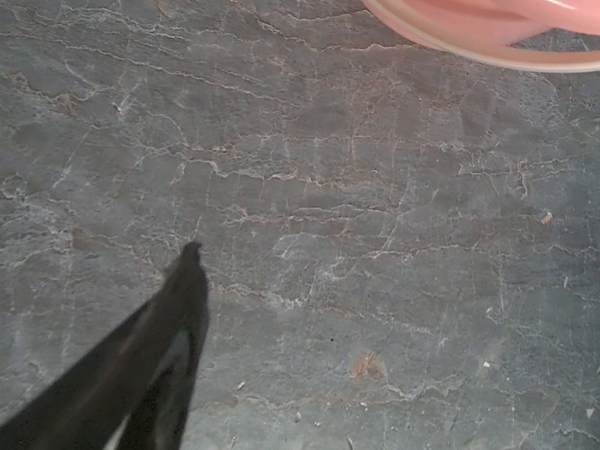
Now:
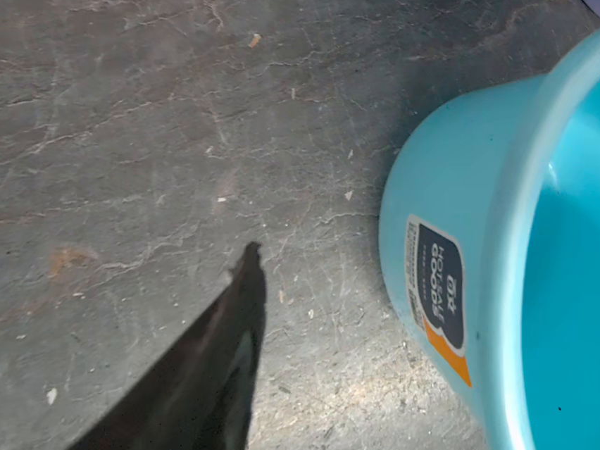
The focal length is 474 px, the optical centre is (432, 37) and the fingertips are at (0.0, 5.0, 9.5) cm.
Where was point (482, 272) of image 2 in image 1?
out of view
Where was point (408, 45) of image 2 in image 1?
out of view
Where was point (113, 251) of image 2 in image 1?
[398, 375]
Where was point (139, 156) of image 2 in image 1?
[439, 293]
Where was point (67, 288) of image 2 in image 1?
[358, 394]
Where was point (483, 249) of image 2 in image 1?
out of view
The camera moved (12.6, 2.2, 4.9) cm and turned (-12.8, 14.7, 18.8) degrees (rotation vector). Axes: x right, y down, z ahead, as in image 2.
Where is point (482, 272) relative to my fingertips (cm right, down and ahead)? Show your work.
In image 1: out of view, so can't triangulate
Depth by eye: about 15.6 cm
Right of the camera: about 1.7 cm
Down from the camera: about 7.3 cm
Offset = (right, down, depth) - fingertips = (1.7, 7.3, 15.6) - (0.0, 5.0, 9.5) = (1.7, 2.3, 6.1) cm
If I closed now, would that point be between the fingertips? no
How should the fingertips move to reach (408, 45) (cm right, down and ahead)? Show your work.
In image 1: out of view, so can't triangulate
Depth by eye: about 34.8 cm
Right of the camera = (x - centre x) * depth / focal length = (408 - 432) * 34.8 / 474 = -1.8 cm
Down from the camera = (y - centre y) * depth / focal length = (45 - 37) * 34.8 / 474 = 0.6 cm
Offset = (right, down, depth) - fingertips = (-1.8, 0.6, 34.8) - (0.0, 5.0, 9.5) = (-1.8, -4.4, 25.3) cm
If I closed now, would that point be between the fingertips? no
